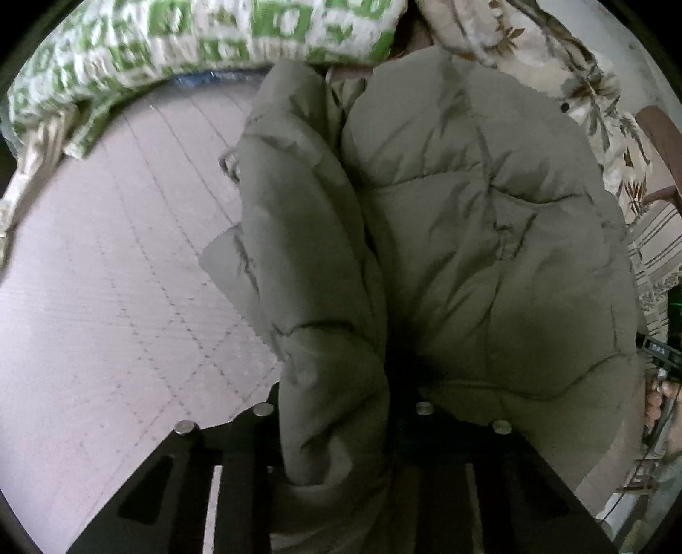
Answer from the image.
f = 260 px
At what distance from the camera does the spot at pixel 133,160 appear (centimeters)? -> Around 16cm.
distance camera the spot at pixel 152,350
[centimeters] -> Roughly 13cm.
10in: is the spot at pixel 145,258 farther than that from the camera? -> no
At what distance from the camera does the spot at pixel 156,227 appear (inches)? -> Estimated at 6in.
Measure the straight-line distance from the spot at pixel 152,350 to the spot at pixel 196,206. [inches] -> roughly 4in
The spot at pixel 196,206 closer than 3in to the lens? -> no
